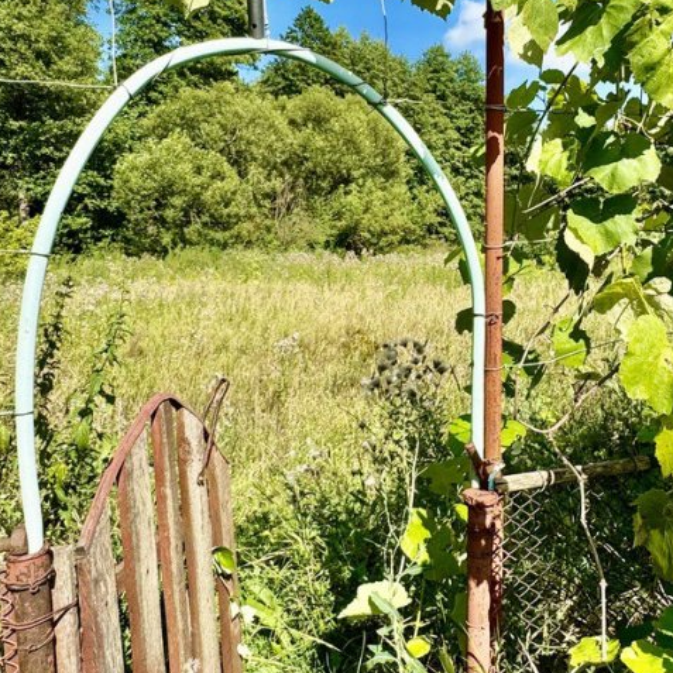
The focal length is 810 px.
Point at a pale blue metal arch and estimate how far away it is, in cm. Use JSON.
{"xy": [79, 165], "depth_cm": 156.3}
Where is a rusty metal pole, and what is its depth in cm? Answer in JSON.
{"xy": [488, 445], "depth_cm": 197.7}
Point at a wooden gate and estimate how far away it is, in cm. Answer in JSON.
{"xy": [133, 659], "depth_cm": 186.5}
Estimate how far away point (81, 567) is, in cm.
169.8
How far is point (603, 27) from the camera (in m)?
1.788
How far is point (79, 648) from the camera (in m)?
1.727
